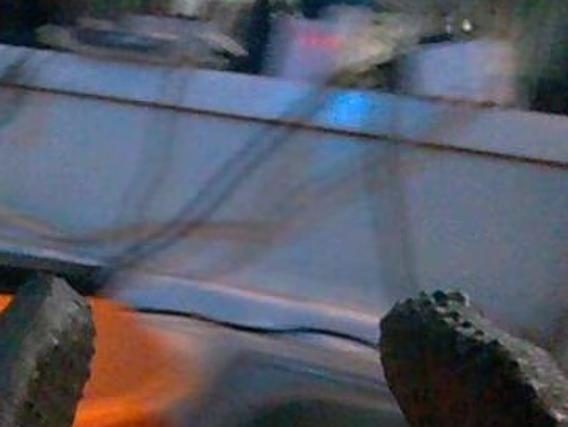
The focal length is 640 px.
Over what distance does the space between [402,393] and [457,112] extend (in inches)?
18.34

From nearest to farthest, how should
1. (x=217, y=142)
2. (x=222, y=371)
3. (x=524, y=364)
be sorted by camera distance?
(x=524, y=364) < (x=222, y=371) < (x=217, y=142)

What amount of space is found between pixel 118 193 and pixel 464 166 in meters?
0.312

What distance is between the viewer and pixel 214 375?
0.488 meters

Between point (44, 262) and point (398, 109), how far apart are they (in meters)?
0.360

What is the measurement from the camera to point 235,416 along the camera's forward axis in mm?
433

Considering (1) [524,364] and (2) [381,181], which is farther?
(2) [381,181]

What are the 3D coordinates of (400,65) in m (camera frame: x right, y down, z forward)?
(0.095, -0.123, 0.558)

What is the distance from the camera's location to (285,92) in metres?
0.561

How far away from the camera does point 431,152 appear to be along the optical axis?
554mm

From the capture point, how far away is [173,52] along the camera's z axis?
1.838 feet

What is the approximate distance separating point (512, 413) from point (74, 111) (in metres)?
0.589

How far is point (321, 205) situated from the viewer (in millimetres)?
577

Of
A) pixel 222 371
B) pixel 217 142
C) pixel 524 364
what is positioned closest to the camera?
pixel 524 364

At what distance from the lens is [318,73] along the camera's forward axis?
1.967 feet

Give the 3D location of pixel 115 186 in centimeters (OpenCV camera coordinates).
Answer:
(-16.4, -2.6, 60.0)

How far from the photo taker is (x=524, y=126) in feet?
1.744

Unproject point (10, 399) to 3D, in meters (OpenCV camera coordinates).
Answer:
(-0.030, 0.020, 0.064)

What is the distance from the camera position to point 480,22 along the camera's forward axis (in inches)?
21.82

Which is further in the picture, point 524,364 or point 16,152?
point 16,152

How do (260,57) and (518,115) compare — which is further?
(260,57)

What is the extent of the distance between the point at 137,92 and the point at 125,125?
0.113 feet

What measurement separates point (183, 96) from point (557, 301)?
1.187 feet
